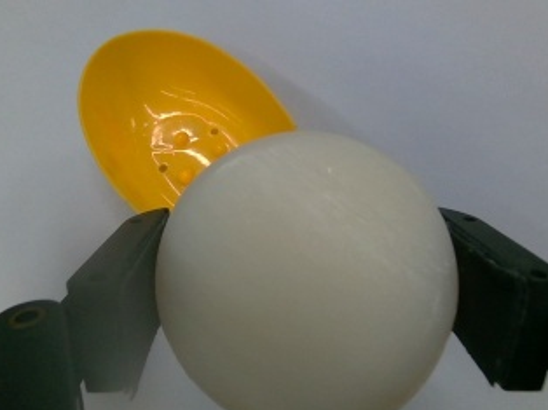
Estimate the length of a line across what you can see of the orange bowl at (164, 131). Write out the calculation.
Actual span ≈ 7.6 cm
Edge pixels: (92, 154), (236, 61)
Span in the image = √((236 - 92)² + (154 - 61)²) = 171 px
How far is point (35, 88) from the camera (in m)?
0.240
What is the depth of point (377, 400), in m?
0.073
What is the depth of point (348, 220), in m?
0.075
